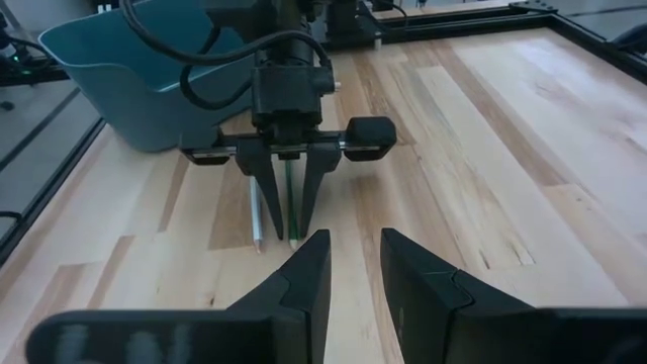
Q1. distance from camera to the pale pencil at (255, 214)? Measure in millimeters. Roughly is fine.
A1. 307

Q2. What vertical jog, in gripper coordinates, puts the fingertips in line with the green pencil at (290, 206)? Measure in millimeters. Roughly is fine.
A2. 74 down

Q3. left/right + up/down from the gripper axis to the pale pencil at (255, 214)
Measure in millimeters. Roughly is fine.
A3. 76 left, then 79 down

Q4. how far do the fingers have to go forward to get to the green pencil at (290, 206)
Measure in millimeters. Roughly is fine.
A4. 189

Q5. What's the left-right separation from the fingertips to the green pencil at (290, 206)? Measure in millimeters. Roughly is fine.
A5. 43 left

